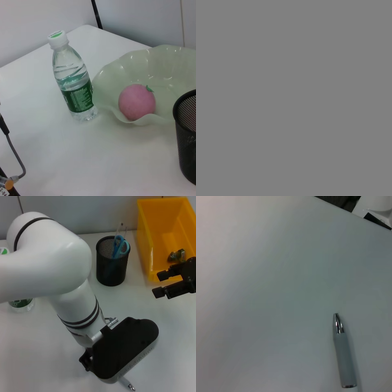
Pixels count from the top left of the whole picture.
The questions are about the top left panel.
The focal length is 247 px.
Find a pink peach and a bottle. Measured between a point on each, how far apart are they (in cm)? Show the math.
Pink peach: at (137, 102), depth ≈ 40.6 cm
Bottle: at (73, 81), depth ≈ 43.2 cm
Gap in the image plane ≈ 11.2 cm
Depth gap = 43.2 - 40.6 = 2.6 cm
Distance = √(gap in the image plane² + depth gap²) = √(11.2² + 2.6²) = 11.5 cm
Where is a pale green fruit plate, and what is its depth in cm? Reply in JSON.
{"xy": [171, 69], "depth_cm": 49.3}
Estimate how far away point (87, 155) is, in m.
0.418
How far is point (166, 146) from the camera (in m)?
0.385
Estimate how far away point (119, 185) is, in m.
0.358
